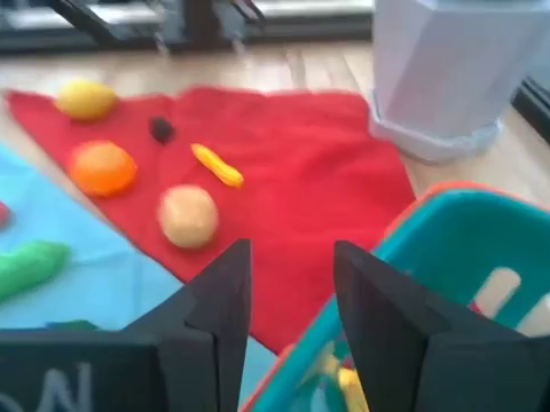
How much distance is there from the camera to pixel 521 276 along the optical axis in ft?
0.71

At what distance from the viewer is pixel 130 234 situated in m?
0.29

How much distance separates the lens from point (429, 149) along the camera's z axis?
35.2 cm

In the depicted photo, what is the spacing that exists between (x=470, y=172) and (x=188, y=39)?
0.41 metres

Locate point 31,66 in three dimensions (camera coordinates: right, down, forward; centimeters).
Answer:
(-34.8, -19.9, 50.6)

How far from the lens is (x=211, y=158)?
13.52 inches

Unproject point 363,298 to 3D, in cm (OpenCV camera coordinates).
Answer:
(2.0, 2.1, 8.4)

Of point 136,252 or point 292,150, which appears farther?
point 292,150

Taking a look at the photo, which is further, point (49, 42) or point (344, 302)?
point (49, 42)

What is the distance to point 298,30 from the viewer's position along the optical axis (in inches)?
21.24

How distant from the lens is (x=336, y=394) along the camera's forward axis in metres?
0.21

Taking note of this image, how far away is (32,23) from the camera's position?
55.0 centimetres

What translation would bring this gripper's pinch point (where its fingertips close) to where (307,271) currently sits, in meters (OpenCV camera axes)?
(0.019, 0.030, 0.162)

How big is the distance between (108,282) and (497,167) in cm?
35.5

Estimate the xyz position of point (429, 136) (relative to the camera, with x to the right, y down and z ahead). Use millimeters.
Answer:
(141, -64, 349)

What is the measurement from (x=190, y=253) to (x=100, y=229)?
0.272 ft

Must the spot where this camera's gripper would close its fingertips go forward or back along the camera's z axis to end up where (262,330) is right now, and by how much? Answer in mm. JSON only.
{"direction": "forward", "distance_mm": 130}

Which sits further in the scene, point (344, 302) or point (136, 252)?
point (136, 252)

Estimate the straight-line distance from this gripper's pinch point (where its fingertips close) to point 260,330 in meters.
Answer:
0.14

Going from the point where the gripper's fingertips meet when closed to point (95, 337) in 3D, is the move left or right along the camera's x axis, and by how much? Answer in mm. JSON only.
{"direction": "left", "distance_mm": 22}

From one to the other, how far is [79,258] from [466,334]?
28.4 cm

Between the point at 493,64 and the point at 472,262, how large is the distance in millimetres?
164

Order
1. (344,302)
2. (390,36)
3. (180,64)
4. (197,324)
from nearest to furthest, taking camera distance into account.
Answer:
(197,324), (344,302), (390,36), (180,64)

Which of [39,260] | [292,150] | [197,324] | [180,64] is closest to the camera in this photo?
[197,324]

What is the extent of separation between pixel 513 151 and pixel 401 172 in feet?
0.44

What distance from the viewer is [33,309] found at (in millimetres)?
248

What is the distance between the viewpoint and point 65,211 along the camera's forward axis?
1.015 ft
